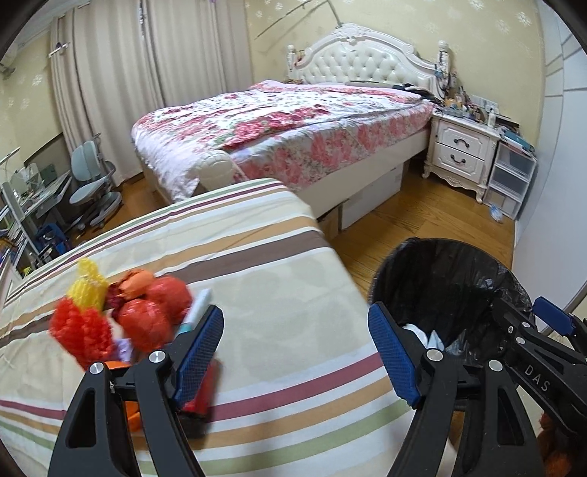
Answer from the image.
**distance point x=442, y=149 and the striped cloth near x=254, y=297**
70.4in

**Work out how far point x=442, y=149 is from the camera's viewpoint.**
54.3in

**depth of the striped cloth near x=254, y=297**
7.9in

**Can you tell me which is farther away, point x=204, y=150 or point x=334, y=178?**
point x=334, y=178

